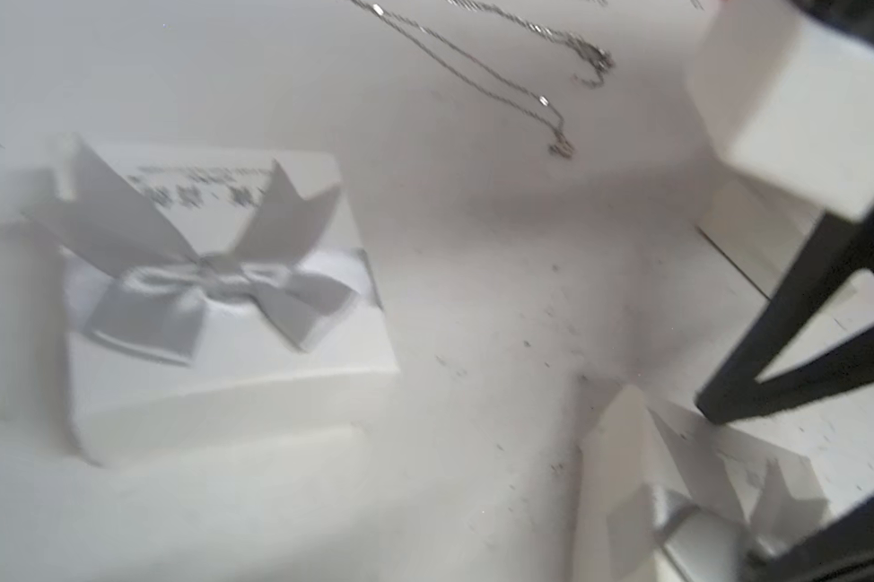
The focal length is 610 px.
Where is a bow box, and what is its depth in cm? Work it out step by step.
Location: (221, 299)
Endpoints: (189, 146), (239, 441)
Span in pixels = sqrt((239 - 189)^2 + (441 - 146)^2) = 299 px
True span ≈ 7.8 cm
Distance = focal length * true span / span in pixels = 610 * 7.8 / 299 = 15.9 cm
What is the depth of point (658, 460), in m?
0.172
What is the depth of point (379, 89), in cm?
26.3
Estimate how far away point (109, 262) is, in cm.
14.1
